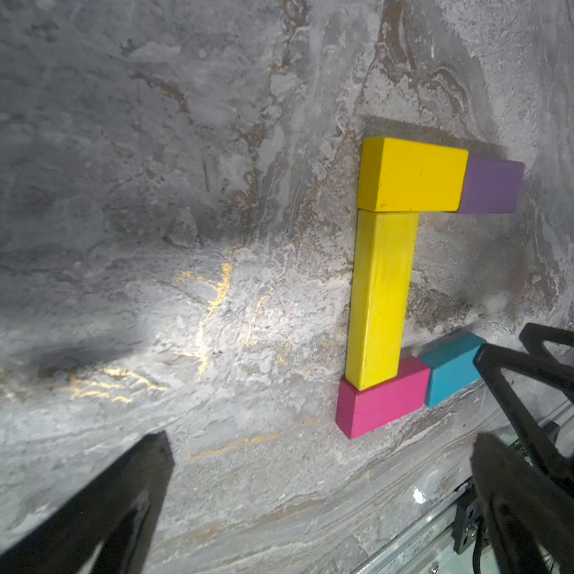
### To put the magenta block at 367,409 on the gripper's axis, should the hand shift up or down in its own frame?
Down

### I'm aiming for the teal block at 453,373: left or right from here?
Right

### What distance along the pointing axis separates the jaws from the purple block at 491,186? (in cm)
12.5 cm

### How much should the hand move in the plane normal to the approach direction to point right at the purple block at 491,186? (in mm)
Right by 99 mm / up by 46 mm

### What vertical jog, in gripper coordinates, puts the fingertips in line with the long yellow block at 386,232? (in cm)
Up by 3.6 cm

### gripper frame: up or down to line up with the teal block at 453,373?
Down

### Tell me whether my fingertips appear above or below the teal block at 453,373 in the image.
Below

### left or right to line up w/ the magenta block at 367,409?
Right

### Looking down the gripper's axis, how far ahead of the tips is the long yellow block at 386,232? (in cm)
8.1 cm

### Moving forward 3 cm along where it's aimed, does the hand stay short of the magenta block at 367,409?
Yes

